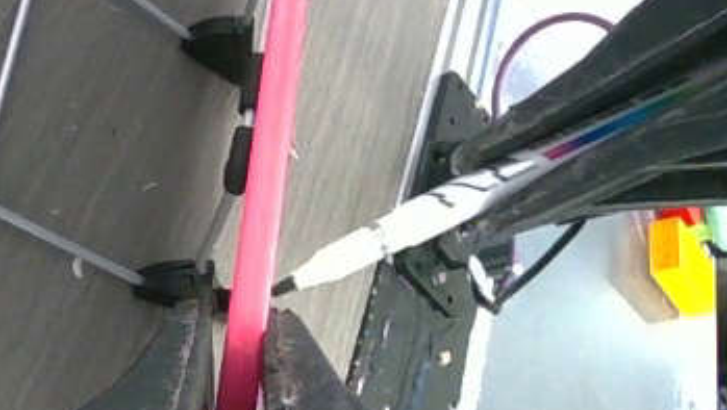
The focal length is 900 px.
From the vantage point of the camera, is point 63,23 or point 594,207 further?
point 63,23

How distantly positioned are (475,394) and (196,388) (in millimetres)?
560

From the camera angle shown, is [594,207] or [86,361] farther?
[86,361]

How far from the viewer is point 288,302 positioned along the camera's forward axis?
515 mm

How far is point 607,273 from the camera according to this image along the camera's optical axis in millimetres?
917

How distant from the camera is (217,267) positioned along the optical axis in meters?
0.472

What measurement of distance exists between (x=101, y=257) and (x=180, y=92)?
0.375 ft

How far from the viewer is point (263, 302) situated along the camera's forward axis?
135 mm

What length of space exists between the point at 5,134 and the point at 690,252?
83.1 cm

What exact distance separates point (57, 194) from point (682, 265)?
769 millimetres

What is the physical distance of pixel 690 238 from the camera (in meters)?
1.045

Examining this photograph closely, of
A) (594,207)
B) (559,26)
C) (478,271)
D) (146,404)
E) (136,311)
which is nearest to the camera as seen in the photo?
(146,404)

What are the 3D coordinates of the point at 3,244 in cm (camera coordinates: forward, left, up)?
(36.9, 15.4, -1.7)

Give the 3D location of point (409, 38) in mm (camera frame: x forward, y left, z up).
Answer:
(708, -33, 129)

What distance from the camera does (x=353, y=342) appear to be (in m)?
0.559

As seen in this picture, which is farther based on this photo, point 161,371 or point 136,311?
point 136,311

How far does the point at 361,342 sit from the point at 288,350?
452 millimetres

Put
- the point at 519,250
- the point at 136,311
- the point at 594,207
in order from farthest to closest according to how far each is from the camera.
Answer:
the point at 519,250 > the point at 136,311 > the point at 594,207

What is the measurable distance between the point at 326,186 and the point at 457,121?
0.580 feet

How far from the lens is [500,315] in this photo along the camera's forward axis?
0.717 meters

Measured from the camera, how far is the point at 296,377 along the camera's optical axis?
0.346ft

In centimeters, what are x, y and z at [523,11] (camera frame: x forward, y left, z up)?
(90.3, -15.2, 18.8)

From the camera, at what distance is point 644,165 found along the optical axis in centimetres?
20.5
